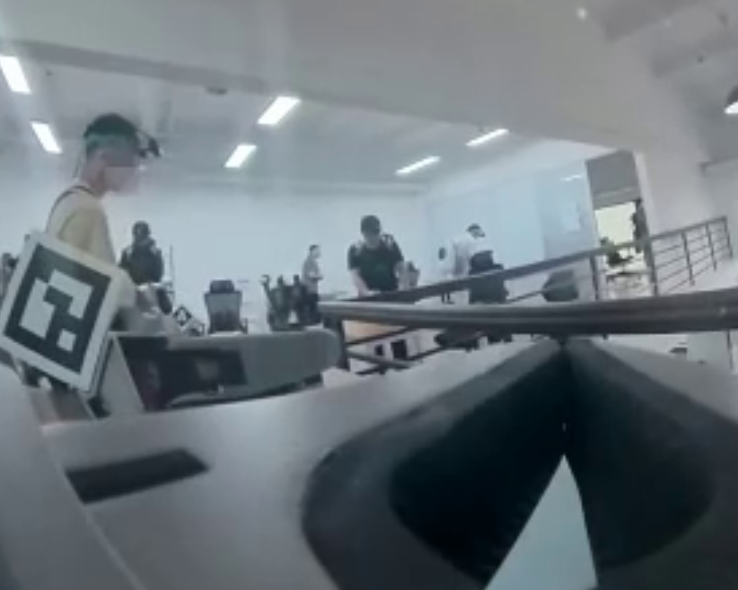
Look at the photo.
Checking point (461, 198) against point (513, 74), the farther from the camera turns out to be point (461, 198).
The real-world distance between point (604, 22) and point (513, 74) is approximately 1.9 metres.
The estimated distance from point (545, 95) to point (575, 71) is 0.7 metres.
Measured point to point, point (674, 308) and point (698, 36) are 5.1 metres apart.
